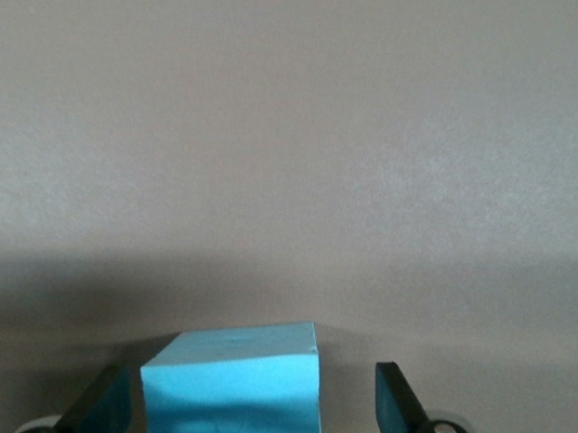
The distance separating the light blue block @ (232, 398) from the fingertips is 3.0cm.
